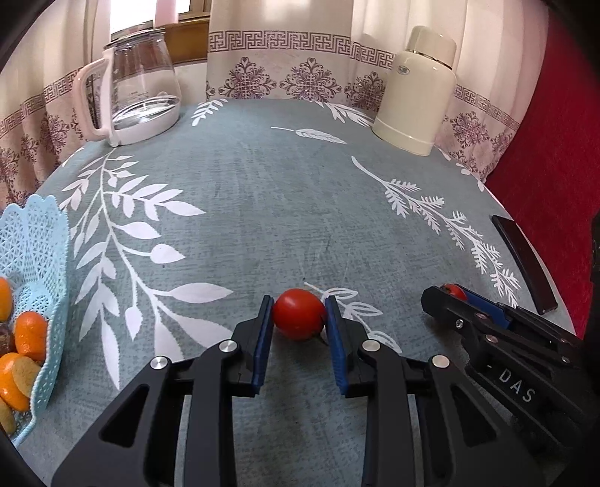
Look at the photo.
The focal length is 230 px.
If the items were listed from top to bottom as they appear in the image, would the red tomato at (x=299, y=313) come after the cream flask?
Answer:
Yes
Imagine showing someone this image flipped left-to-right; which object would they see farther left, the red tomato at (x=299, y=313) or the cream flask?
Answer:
The cream flask
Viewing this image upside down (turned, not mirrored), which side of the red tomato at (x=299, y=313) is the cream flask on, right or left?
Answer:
Left
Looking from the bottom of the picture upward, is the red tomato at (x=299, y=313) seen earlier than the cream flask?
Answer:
Yes
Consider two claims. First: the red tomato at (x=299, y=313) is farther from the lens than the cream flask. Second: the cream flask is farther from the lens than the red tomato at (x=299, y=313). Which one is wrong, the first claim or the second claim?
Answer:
The first claim
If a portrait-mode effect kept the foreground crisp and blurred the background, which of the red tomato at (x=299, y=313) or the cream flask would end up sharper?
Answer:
The red tomato
